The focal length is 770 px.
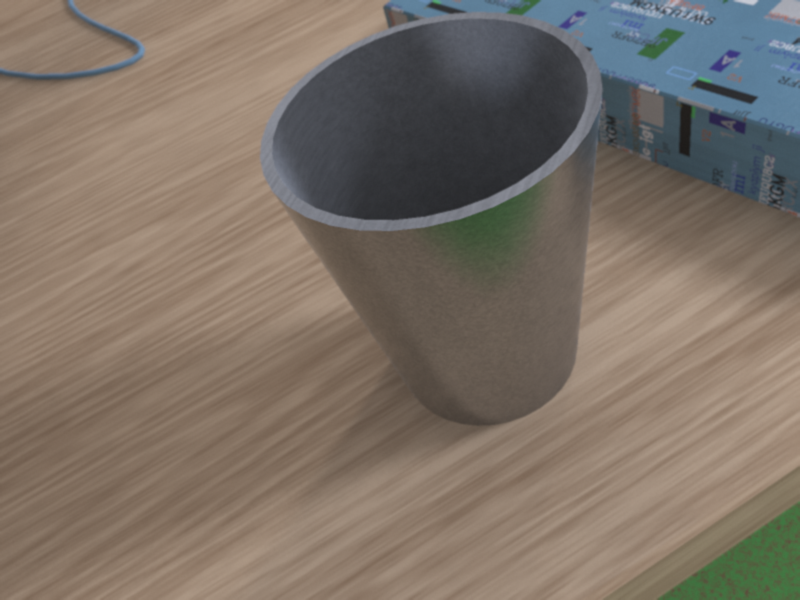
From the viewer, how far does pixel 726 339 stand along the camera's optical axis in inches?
8.91

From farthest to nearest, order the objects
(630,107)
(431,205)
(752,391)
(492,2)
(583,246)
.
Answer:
1. (492,2)
2. (630,107)
3. (431,205)
4. (752,391)
5. (583,246)

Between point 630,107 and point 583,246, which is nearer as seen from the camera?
point 583,246

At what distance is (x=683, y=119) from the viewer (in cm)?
25.7

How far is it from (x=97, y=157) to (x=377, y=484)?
0.245 meters

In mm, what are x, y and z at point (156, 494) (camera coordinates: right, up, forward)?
(-76, -61, 240)

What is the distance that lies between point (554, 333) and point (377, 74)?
8.4 centimetres

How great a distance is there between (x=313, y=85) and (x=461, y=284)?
70mm

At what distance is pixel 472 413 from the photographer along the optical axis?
0.725ft

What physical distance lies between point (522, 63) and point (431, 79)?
27 millimetres

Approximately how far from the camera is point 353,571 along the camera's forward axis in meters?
0.208

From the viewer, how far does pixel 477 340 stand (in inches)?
7.36

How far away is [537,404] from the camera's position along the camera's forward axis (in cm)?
22.4

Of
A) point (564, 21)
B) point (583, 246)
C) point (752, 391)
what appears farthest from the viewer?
point (564, 21)

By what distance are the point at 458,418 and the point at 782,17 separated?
0.593 ft

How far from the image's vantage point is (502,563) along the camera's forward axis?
19.9 centimetres

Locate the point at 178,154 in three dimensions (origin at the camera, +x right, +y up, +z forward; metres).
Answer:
(-0.105, 0.069, 0.363)

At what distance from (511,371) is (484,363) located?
1.0 centimetres

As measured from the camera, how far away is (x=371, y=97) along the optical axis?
0.689ft

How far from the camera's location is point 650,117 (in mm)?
267

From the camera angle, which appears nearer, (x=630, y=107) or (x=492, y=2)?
(x=630, y=107)

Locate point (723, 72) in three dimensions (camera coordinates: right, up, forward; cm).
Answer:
(10.8, 7.6, 25.5)

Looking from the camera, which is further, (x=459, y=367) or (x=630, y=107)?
(x=630, y=107)
